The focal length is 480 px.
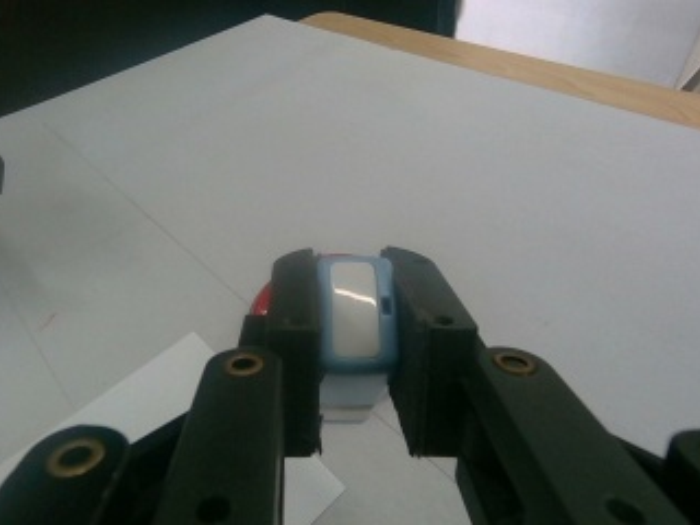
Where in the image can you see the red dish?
(263,300)

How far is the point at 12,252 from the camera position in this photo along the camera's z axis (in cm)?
27.7

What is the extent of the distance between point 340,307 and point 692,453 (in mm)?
53

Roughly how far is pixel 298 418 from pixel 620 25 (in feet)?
5.377

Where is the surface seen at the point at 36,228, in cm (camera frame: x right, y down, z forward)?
(-20.6, -2.2, 29.3)

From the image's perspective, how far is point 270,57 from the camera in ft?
1.529

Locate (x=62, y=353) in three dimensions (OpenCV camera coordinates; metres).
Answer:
(-0.142, 0.045, 0.221)

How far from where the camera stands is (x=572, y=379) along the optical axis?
8.02 inches

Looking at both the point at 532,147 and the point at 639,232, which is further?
the point at 532,147

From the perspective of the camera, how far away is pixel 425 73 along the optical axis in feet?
1.382

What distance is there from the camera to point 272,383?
0.065 metres

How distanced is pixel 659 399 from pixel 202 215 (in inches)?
9.83

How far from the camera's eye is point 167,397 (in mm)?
203

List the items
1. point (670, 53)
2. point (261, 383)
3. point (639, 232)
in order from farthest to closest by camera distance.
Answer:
point (670, 53)
point (639, 232)
point (261, 383)

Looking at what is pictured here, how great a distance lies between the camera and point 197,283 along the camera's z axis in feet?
0.828

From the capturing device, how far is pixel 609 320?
0.737 feet
